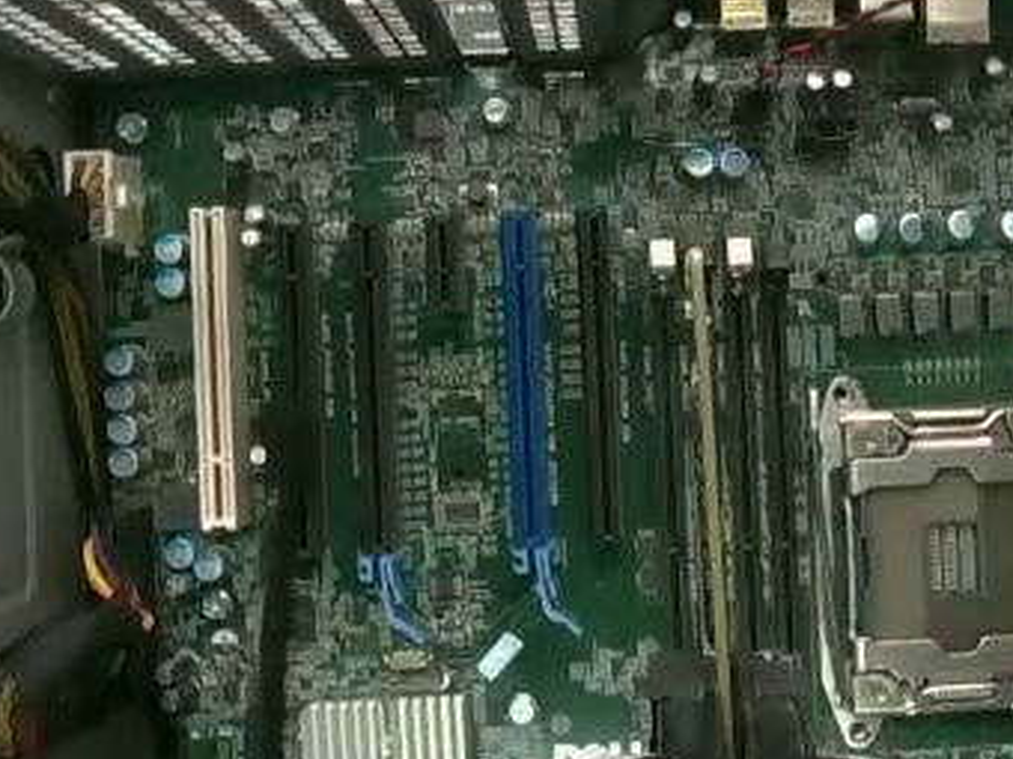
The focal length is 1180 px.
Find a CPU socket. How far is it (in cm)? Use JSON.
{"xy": [942, 546], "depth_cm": 32.7}
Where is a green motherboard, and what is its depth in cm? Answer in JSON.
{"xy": [910, 212], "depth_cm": 32.3}
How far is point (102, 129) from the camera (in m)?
0.324
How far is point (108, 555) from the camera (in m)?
0.291
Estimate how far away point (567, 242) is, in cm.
32.8
